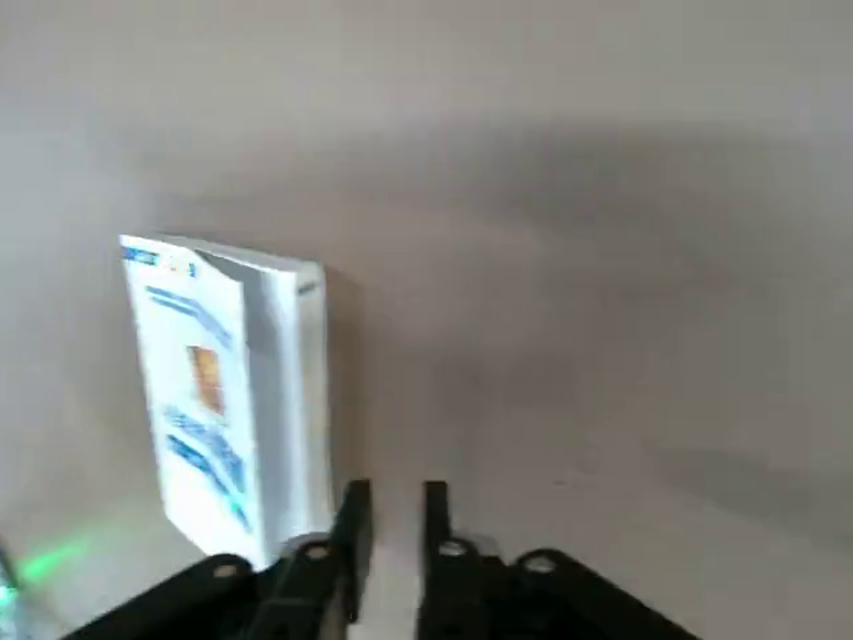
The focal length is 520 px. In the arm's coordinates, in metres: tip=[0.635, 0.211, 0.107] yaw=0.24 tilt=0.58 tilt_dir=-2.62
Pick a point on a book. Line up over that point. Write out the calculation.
Book: pixel (228, 387)
Where the gripper would land: (527, 390)
Gap right in the image ≈ -0.169 m
Gap up in the image ≈ -0.020 m
Image right, in the arm's axes = (cos(yaw), sin(yaw)) = (cos(0.24), sin(0.24)) = (0.971, 0.238)
Image up, in the arm's axes = (-sin(yaw), cos(yaw)) = (-0.238, 0.971)
Move = gap right * image right + gap up * image up = -0.169 * (0.971, 0.238) + (-0.020) * (-0.238, 0.971) = (-0.159, -0.060) m
Goal = tip + move = (0.635, 0.211) + (-0.159, -0.060) = (0.476, 0.151) m
Length of the move = sqrt((-0.159)^2 + (-0.060)^2) = 0.170 m
Already lined up (within 0.02 m)? 0.170 >= 0.02, so no
